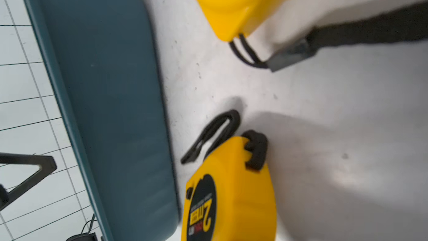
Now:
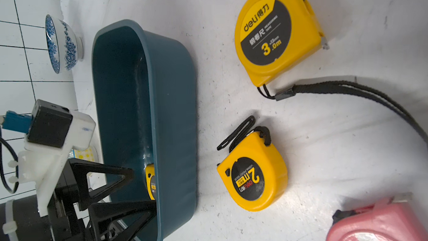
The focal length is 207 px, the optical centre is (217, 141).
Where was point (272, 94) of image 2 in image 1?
[264, 56]
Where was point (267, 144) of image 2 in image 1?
[254, 165]
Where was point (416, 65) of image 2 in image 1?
out of view
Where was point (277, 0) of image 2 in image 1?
out of view
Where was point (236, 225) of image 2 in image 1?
out of view
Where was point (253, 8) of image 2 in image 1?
out of view
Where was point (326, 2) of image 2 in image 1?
out of view
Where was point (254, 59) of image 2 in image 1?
out of view
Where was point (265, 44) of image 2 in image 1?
out of view
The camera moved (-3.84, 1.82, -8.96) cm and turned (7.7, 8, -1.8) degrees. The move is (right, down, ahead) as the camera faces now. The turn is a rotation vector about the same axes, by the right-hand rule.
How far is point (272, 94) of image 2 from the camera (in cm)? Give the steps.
Match in image 1: (264, 56)
Lens distortion: small, but non-square pixels can throw off triangulation
Depth by eye ≈ 17.7 cm
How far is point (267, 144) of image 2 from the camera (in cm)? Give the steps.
Match in image 1: (254, 165)
Lens distortion: small
Without the rotation = (254, 165) rotated by (-7.7, -8, 1.8) degrees = (224, 194)
Disparity in y = 194 - 144 = 50 px
Pixels from centre = 194 - 141 = 53 px
Depth = (focal length · move down - pixels from centre · move ahead) / disparity = (207 · 1.82 - 53 · (-8.96)) / 50 = (376.74 - (-474.88)) / 50 = 851.62 / 50 = 17.0 cm
